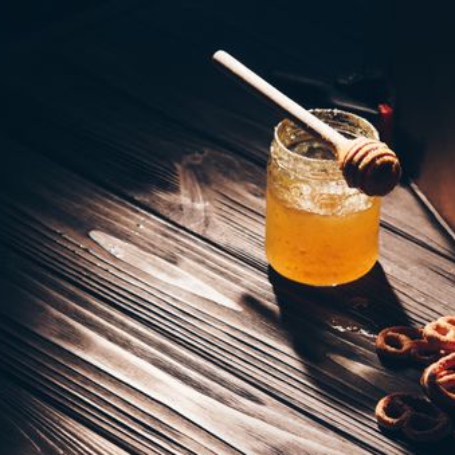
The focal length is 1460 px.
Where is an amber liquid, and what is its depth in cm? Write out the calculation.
Position in the image: (321, 243)
Opposite edges: (266, 238), (377, 248)
Size in pixels = sqrt((377 - 266)^2 + (248 - 238)^2) = 111 px
Actual size: about 7.1 cm
Distance = focal length * actual size / size in pixels = 1460 * 7.1 / 111 = 93.4 cm
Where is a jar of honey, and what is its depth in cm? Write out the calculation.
Position in the image: (318, 207)
Opposite edges: (312, 110), (326, 285)
Size in pixels = sqrt((326 - 312)^2 + (285 - 110)^2) = 176 px
Actual size: about 11.0 cm
Distance = focal length * actual size / size in pixels = 1460 * 11.0 / 176 = 91.2 cm
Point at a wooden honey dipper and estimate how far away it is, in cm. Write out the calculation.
Position in the image: (349, 152)
Opposite edges: (216, 53), (396, 184)
Size in pixels = sqrt((396 - 216)^2 + (184 - 53)^2) = 223 px
Actual size: about 13.0 cm
Distance = focal length * actual size / size in pixels = 1460 * 13.0 / 223 = 85.1 cm
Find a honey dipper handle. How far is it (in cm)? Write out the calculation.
Position in the image: (282, 101)
Opposite edges: (214, 54), (345, 146)
Size in pixels = sqrt((345 - 214)^2 + (146 - 54)^2) = 160 px
Actual size: about 9.8 cm
Distance = focal length * actual size / size in pixels = 1460 * 9.8 / 160 = 89.4 cm
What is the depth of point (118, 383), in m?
0.854
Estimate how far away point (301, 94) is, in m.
1.117
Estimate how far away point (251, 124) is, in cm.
109.7
